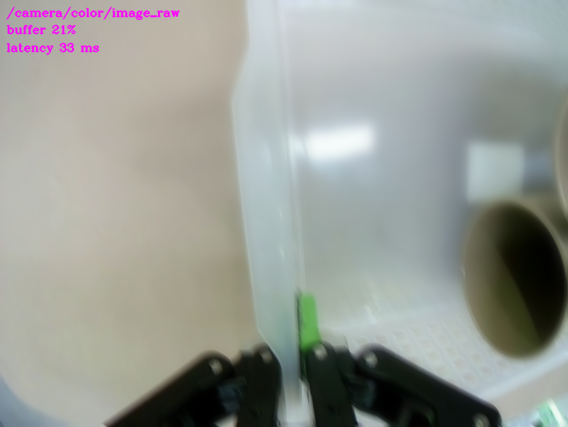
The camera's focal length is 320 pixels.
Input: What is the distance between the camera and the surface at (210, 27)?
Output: About 16.6 cm
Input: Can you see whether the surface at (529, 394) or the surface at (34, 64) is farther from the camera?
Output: The surface at (529, 394)
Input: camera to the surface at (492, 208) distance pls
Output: About 16.6 cm
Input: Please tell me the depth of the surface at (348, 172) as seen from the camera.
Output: About 18.4 cm
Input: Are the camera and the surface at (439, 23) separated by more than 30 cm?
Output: No
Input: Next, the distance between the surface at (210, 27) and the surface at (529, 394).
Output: About 44.1 cm
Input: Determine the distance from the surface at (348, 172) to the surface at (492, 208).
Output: About 9.3 cm
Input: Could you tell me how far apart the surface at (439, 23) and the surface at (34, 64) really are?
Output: About 28.7 cm
